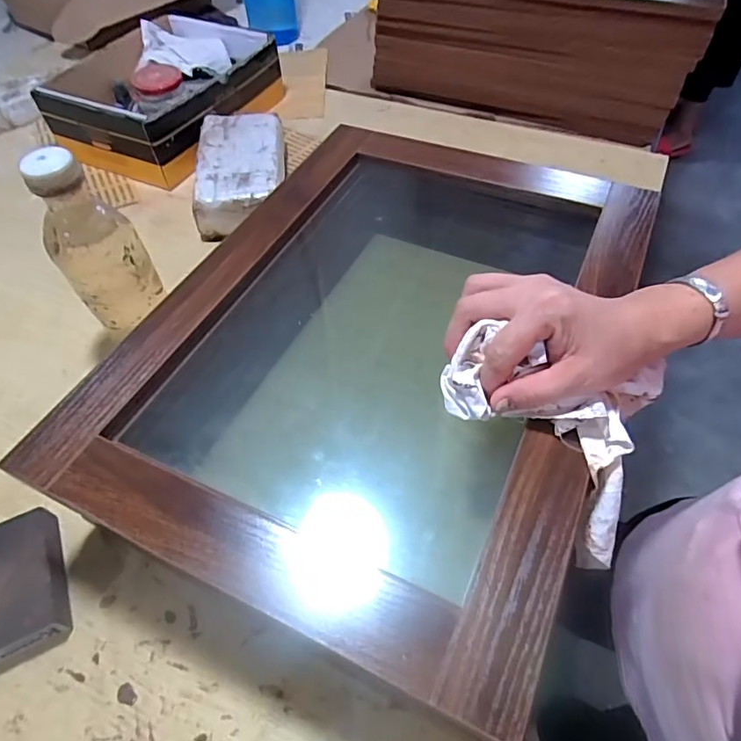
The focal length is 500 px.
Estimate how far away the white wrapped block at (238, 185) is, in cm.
68.1
